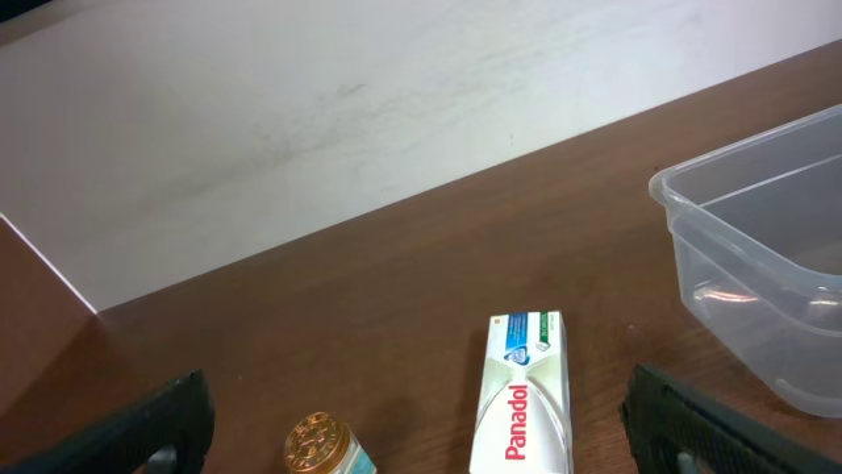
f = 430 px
Would a person carrying the container located at (322,449) over to the box located at (521,433) have to move it toward the right or the left side of the photo?

Right

In which vertical direction within the image would the gripper move toward the container located at (322,449)?

Down

